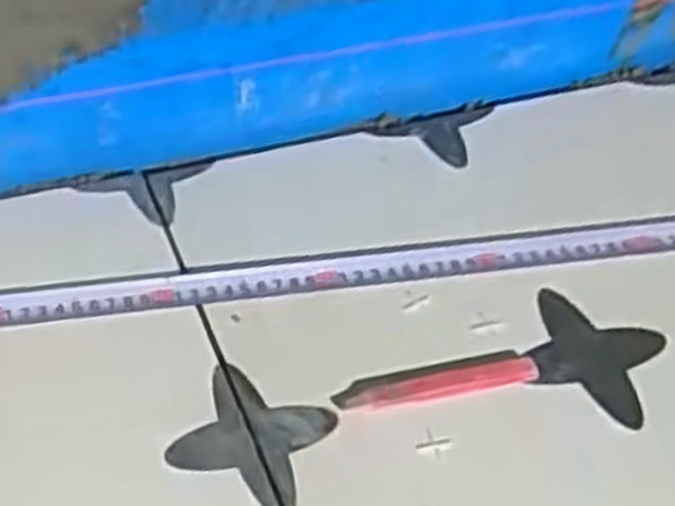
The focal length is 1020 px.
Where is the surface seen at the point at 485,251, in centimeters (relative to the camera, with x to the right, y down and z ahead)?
(8.4, 0.0, 65.5)

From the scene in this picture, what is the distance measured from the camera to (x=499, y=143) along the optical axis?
0.729 metres

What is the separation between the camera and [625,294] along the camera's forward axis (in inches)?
25.81

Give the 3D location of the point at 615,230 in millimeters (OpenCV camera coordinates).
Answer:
(163, -12, 688)

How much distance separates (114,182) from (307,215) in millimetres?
126

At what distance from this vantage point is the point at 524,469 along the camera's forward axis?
568 millimetres

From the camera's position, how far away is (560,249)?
0.668 metres

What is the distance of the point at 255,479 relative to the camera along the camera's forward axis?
1.743ft

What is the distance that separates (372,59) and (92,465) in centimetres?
31.8

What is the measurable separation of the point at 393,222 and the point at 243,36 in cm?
15.8

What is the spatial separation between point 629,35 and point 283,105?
0.244 m

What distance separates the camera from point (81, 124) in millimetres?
603

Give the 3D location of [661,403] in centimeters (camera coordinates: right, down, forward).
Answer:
(16.9, 8.3, 61.0)

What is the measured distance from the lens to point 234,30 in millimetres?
607

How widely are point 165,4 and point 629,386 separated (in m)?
0.332

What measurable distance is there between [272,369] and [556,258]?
0.197 metres

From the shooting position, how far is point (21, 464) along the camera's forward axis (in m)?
0.504

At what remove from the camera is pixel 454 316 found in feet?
2.041
